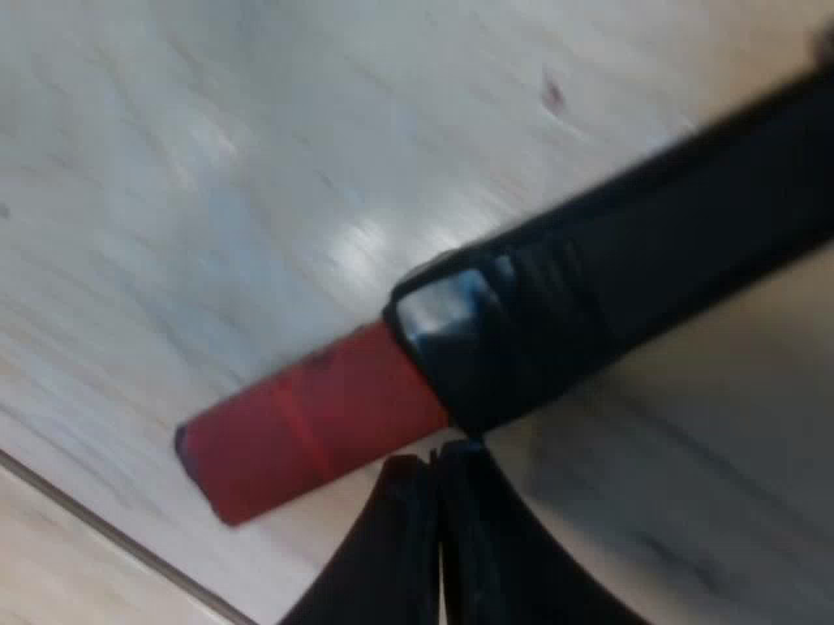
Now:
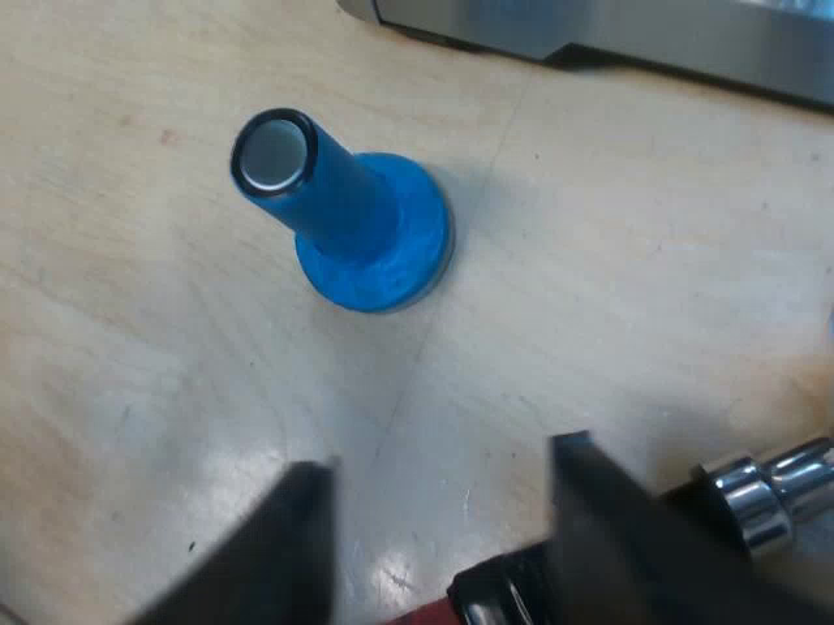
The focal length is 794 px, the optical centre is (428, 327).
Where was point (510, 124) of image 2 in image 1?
out of view
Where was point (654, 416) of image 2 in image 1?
out of view
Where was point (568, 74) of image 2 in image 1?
out of view
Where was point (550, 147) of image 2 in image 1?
out of view
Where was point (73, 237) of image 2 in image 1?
out of view
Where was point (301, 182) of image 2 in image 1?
out of view
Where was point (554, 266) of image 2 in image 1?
out of view
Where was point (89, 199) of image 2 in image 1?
out of view
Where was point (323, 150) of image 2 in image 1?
out of view
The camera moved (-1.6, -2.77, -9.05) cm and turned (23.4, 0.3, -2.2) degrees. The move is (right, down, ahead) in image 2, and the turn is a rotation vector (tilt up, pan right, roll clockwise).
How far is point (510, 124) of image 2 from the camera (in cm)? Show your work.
In image 1: out of view, so can't triangulate
Depth ≈ 24.6 cm
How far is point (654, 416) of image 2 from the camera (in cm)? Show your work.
In image 1: out of view, so can't triangulate
Depth ≈ 21.7 cm
